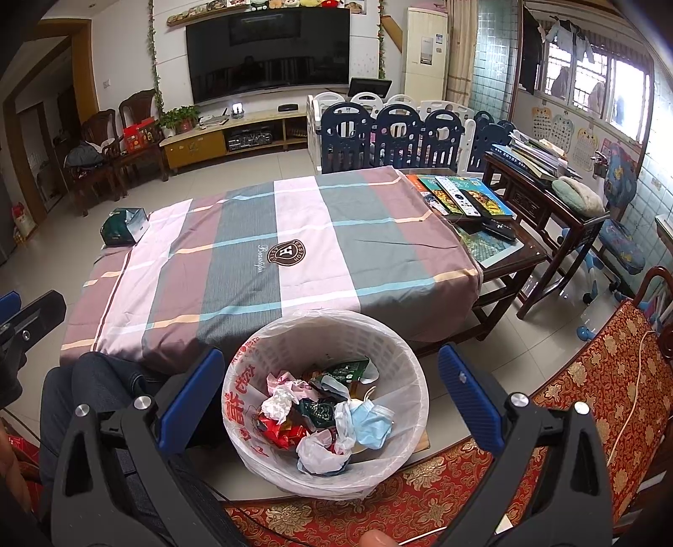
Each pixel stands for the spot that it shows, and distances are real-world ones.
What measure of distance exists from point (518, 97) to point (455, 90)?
1.126 metres

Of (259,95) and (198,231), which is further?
(259,95)

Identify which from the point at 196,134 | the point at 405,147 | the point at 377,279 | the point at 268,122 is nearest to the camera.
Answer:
the point at 377,279

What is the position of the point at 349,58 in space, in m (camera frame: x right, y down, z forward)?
(0.172, -2.327, 2.089)

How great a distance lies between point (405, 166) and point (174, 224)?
1696 mm

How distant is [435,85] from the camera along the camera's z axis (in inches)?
81.05

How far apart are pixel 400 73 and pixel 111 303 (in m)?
3.348

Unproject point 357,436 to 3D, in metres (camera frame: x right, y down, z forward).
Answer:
(0.034, 0.232, 0.314)

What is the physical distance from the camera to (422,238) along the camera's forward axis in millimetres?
564

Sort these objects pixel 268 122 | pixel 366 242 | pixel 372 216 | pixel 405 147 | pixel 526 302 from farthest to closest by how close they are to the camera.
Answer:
1. pixel 268 122
2. pixel 405 147
3. pixel 526 302
4. pixel 372 216
5. pixel 366 242

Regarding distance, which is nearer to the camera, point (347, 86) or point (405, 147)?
point (405, 147)

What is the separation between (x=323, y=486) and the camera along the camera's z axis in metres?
0.228

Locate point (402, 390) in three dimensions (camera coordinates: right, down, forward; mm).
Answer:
(103, 175, 348)

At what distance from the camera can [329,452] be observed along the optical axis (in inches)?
11.43

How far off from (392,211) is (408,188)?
13.5cm

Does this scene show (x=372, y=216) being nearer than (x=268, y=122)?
Yes

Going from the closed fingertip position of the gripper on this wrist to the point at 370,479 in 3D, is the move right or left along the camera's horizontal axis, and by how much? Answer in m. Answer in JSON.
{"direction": "right", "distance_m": 0.043}

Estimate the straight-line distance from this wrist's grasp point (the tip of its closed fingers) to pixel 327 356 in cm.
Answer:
36.7

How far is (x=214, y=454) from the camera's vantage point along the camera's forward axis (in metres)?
0.592

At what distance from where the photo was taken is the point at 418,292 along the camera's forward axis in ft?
1.507

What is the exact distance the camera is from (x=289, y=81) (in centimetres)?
214.9

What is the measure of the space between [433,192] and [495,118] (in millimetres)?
2440

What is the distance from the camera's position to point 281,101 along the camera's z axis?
7.578 feet

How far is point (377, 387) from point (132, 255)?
0.676m

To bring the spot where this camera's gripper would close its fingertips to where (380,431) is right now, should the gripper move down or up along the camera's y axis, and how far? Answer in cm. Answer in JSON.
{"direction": "down", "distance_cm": 18.7}

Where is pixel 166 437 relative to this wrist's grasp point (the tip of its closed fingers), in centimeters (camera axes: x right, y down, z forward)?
(-5.4, 1.5, -7.3)

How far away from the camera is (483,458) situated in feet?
0.995
